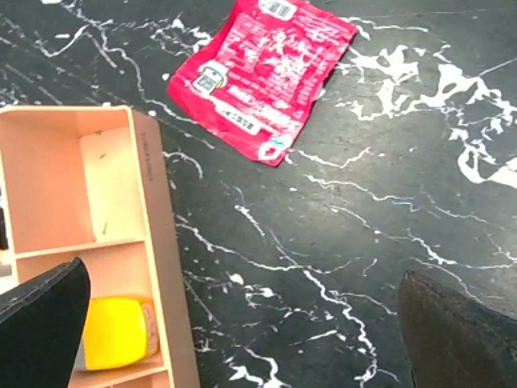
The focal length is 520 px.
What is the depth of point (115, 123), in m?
0.35
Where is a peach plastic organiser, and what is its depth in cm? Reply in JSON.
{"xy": [83, 176], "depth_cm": 36.9}
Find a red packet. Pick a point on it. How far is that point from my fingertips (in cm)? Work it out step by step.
Where the fingertips would meet: pixel (239, 279), depth ≈ 14.9 cm
Red packet: pixel (251, 83), depth ≈ 33.7 cm
Ahead = object depth − fingertip depth = 33.7 − 14.9 = 18.8 cm
Right of the fingertips ≈ 0.5 cm
Down from the fingertips ≈ -10.2 cm
Total distance = √(ahead² + right² + down²) = √(18.8² + 0.5² + (-10.2)²) = 21.4 cm
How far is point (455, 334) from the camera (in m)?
0.11
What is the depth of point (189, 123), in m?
0.35
